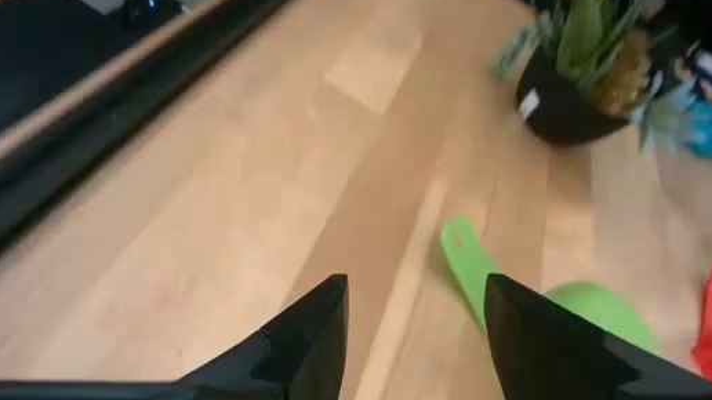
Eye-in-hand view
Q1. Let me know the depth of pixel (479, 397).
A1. It's roughly 0.219m from the lens.

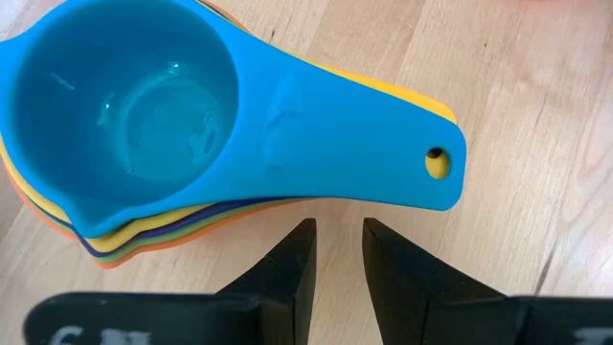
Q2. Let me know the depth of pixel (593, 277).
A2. It's roughly 0.150m from the lens.

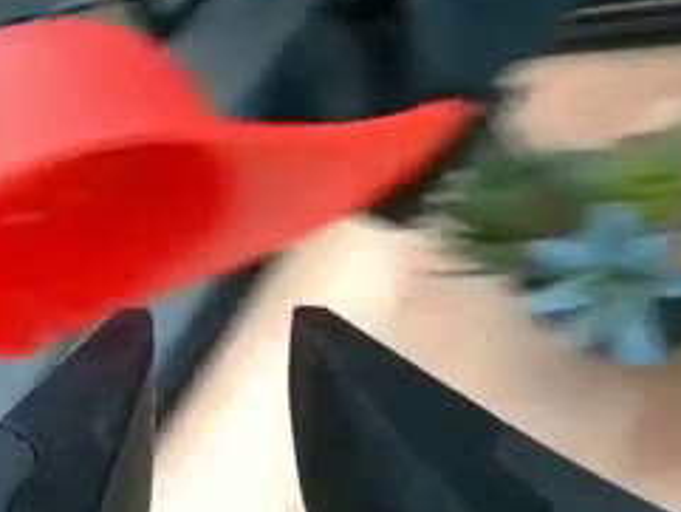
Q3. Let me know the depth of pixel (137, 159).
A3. It's roughly 0.130m from the lens.

